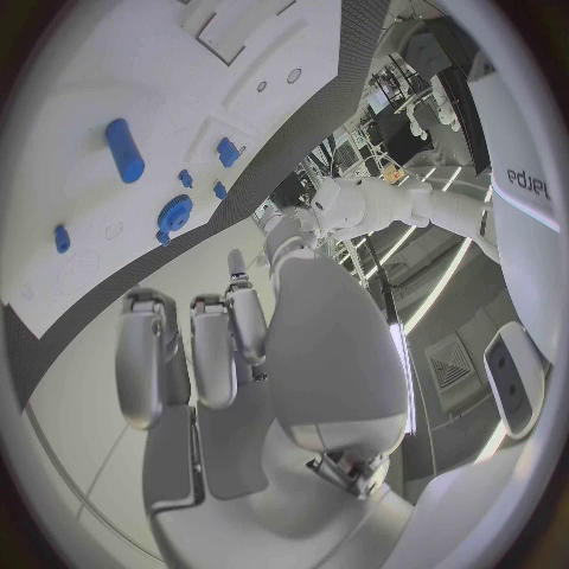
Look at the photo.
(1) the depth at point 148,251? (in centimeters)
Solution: Approx. 24.3 cm.
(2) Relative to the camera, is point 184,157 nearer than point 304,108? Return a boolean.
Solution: True
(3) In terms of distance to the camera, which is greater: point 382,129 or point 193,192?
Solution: Point 382,129.
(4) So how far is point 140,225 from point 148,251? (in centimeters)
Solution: Approx. 9.3 cm.
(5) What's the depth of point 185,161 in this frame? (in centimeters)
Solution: Approx. 15.6 cm.
